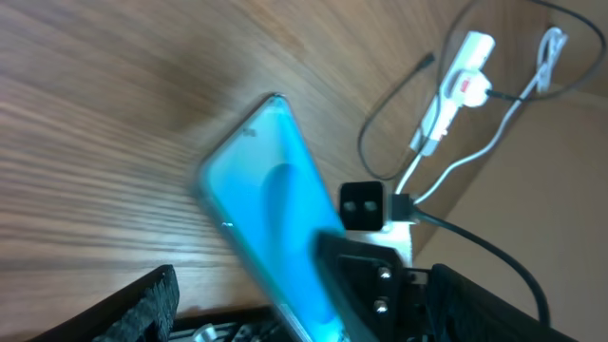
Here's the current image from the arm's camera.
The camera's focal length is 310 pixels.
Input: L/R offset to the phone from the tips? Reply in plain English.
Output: Roughly 0.019 meters to the left.
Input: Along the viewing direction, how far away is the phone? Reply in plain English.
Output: 0.144 meters.
